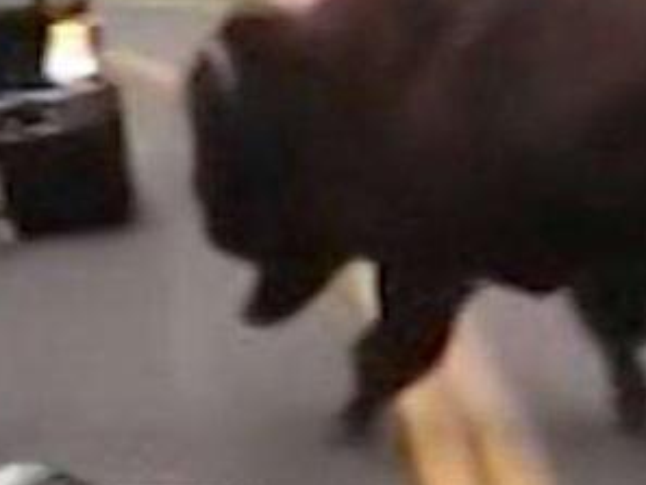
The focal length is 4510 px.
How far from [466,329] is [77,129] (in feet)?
19.6

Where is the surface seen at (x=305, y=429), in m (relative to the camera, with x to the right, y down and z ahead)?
(-0.06, 0.61, 14.83)

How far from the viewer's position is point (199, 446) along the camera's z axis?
14.6m

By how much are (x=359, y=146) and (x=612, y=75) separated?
823mm

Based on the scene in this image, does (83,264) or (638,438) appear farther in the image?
(83,264)

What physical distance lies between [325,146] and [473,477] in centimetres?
129

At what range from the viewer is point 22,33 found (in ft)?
76.2

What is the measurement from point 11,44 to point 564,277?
367 inches

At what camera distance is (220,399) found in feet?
52.3

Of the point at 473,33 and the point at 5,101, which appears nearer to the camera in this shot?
the point at 473,33

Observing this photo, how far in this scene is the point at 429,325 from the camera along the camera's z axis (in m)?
14.1

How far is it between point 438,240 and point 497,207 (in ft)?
0.69

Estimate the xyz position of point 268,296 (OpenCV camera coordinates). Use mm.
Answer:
(-176, 176, 14648)

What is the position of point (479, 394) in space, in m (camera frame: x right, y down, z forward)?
(0.54, 0.52, 15.50)

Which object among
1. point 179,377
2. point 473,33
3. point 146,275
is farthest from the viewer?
point 146,275

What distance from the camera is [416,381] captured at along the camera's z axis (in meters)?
14.3

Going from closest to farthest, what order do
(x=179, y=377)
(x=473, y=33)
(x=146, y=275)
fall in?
(x=473, y=33) → (x=179, y=377) → (x=146, y=275)

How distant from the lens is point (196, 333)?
59.9ft

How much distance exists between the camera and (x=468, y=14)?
45.8 ft

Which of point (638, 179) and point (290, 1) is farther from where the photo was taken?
point (290, 1)

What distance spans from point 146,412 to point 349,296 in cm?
288

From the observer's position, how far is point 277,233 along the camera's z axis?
47.3 feet

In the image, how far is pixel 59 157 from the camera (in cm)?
2320
